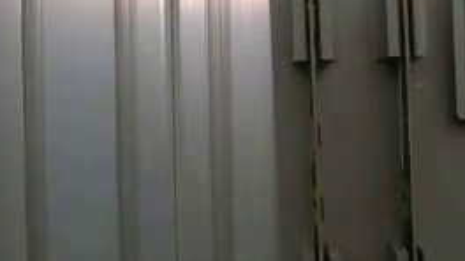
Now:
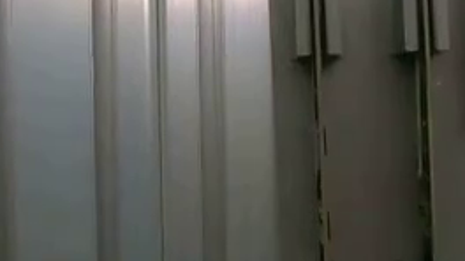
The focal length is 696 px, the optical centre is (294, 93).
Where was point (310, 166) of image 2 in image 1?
[307, 158]
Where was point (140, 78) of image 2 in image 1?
[156, 80]
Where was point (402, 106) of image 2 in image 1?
[387, 105]
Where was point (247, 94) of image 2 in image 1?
[251, 94]
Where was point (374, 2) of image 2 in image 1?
[362, 13]
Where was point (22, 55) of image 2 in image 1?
[51, 60]
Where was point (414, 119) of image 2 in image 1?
[398, 116]
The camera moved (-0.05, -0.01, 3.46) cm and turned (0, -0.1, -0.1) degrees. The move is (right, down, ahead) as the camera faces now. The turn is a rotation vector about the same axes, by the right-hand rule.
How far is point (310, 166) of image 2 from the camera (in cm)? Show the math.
Match in image 1: (307, 158)
Lens distortion: small
With the camera's turn undone = (307, 158) rotated by (0, 0.1, 0.1) degrees = (308, 158)
Disparity in y = 158 - 166 = -8 px, too small to triangulate
Depth ≈ 25.4 cm
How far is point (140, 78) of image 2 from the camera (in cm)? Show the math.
Match in image 1: (156, 80)
Lens distortion: small
With the camera's turn undone = (156, 80) rotated by (0, 0.1, 0.1) degrees = (157, 80)
Disparity in x = 157 - 140 = 17 px
Pixels from centre = 157 - 294 = -137 px
Depth = (focal length * move right - pixels from centre * move ahead) / disparity = (696 * (-0.05) - (-137) * 3.46) / 17 = (-34.8 - (-474.02)) / 17 = 439.22 / 17 = 25.8 cm
